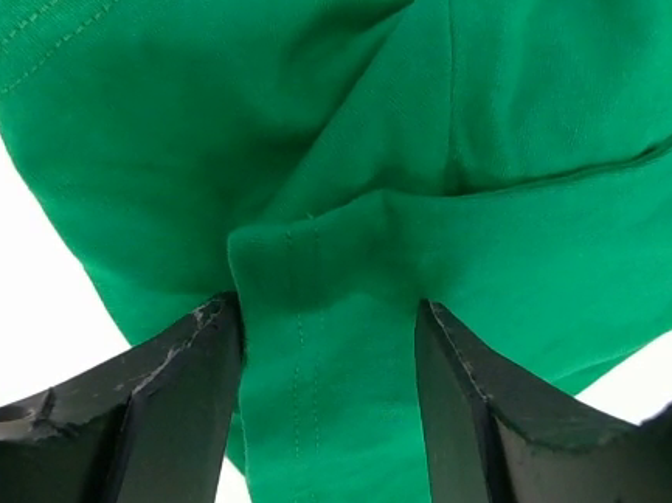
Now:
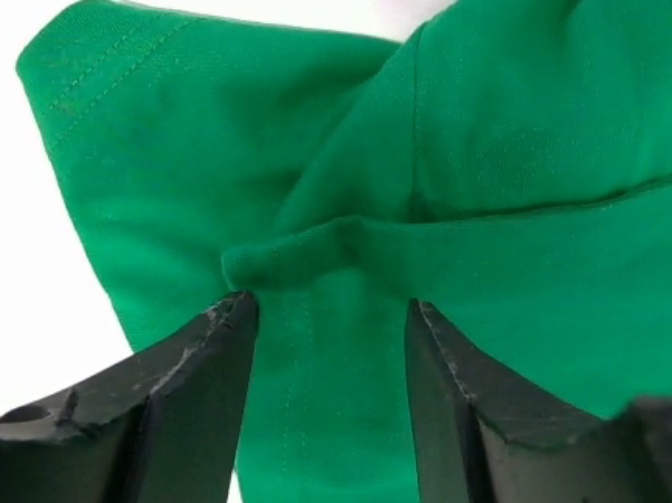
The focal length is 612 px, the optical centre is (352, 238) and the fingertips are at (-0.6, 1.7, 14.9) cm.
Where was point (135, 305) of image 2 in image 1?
[113, 275]
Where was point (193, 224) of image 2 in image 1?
[180, 191]
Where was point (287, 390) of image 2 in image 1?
[295, 370]
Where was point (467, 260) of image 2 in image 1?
[509, 228]
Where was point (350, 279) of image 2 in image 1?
[371, 257]
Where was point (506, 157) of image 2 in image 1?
[557, 119]
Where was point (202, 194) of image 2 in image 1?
[190, 158]
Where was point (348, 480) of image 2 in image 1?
[352, 449]
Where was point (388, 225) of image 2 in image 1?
[421, 199]
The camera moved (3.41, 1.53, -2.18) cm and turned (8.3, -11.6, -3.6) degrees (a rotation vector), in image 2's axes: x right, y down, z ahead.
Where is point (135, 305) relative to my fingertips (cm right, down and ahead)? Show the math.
Same point in image 1: (113, 275)
Lens distortion: small
Corrected for the turn = (113, 275) rotated by (-8.3, 11.6, 3.6) degrees = (240, 350)
Parallax in x = 240 − 135 = 105 px
Pixels from centre = 240 − 352 = -112 px
Depth = (focal length × move right − pixels from centre × move ahead) / parallax = (612 × 3.41 − (-112) × (-2.18)) / 105 = (2086.92 − 244.16) / 105 = 1842.76 / 105 = 17.6 cm
Right of the camera = (x − centre x) × depth / focal length = (135 − 352) × 17.6 / 612 = -6.2 cm
Down from the camera = (y − centre y) × depth / focal length = (305 − 238) × 17.6 / 612 = 1.9 cm
Offset = (right, down, depth) − fingertips = (-6.2, 1.9, 17.6) − (-0.6, 1.7, 14.9) = (-5.6, 0.2, 2.7) cm
If I closed now, would that point be between the fingertips? no
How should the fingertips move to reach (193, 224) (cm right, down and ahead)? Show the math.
Same point in image 1: (180, 191)
Lens distortion: small
Corrected for the turn = (180, 191) rotated by (-8.3, 11.6, 3.6) degrees = (309, 274)
Parallax in x = 309 − 193 = 116 px
Pixels from centre = 309 − 352 = -43 px
Depth = (focal length × move right − pixels from centre × move ahead) / parallax = (612 × 3.41 − (-43) × (-2.18)) / 116 = (2086.92 − 93.74) / 116 = 1993.18 / 116 = 17.2 cm
Right of the camera = (x − centre x) × depth / focal length = (193 − 352) × 17.2 / 612 = -4.5 cm
Down from the camera = (y − centre y) × depth / focal length = (224 − 238) × 17.2 / 612 = -0.4 cm
Offset = (right, down, depth) − fingertips = (-4.5, -0.4, 17.2) − (-0.6, 1.7, 14.9) = (-3.9, -2.1, 2.3) cm
If I closed now, would that point be between the fingertips? no
